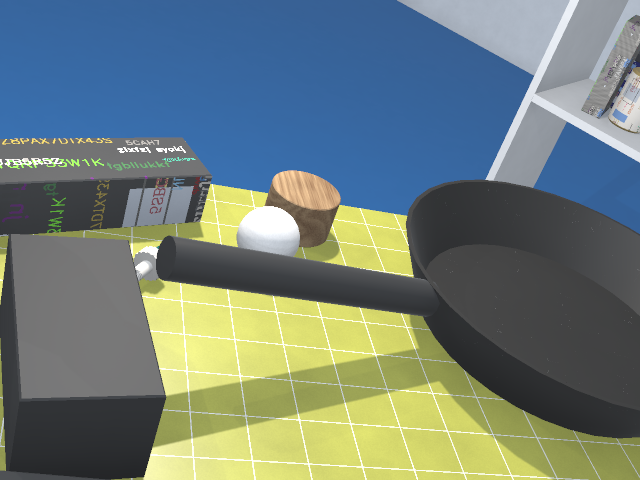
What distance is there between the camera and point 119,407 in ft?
1.121

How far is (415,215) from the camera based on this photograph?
0.565 m

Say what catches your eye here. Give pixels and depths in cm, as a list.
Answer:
- ball (269, 231): 50.8 cm
- pan (500, 279): 60.3 cm

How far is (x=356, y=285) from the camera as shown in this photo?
456 mm

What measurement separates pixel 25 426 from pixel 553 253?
441mm

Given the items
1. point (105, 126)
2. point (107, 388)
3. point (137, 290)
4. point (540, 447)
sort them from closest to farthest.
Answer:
point (107, 388) < point (137, 290) < point (540, 447) < point (105, 126)

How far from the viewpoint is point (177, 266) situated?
395 mm

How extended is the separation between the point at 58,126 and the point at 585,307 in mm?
1903

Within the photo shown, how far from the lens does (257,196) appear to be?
1.983 ft

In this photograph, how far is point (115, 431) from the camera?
1.147 ft

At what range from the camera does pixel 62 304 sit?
373mm

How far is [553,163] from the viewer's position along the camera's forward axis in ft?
10.131

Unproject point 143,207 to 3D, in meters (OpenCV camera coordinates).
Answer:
(-0.110, -0.020, 0.522)

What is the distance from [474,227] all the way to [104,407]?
14.38 inches

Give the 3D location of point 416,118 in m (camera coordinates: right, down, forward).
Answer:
(0.352, -0.443, 3.049)

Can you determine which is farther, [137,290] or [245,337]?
[245,337]

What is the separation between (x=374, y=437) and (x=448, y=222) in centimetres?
22.0
